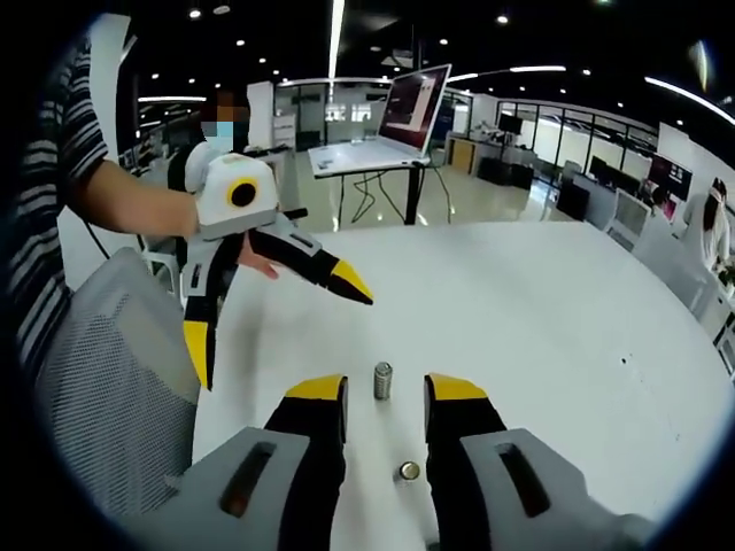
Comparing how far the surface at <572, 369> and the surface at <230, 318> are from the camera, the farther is the surface at <230, 318>.
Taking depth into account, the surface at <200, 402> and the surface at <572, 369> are 46cm apart.
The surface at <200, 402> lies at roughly 19cm from the camera.
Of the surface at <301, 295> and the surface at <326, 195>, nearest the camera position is the surface at <301, 295>.
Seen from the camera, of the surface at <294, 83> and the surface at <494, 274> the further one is the surface at <294, 83>.
